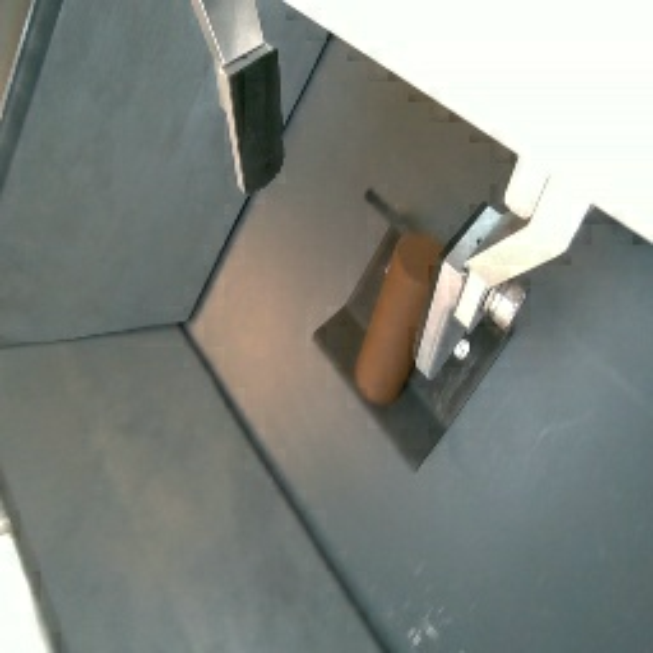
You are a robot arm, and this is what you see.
Question: What distance separates point (279,325) from the camera? [meters]
Answer: Depth: 0.406 m.

Question: Between point (434,603) and point (59,220), which is further from where the shot was taken?
Answer: Point (59,220), by depth.

Question: Is the distance from the camera to point (253,406) greater than the distance to point (585,562)?
Answer: yes

Question: What is the true 3D distance from point (600,371) to point (279,325)? [meters]
Answer: approx 0.273 m

Question: nearer the camera? point (600,371) or point (49,233)
Answer: Point (600,371) is nearer.

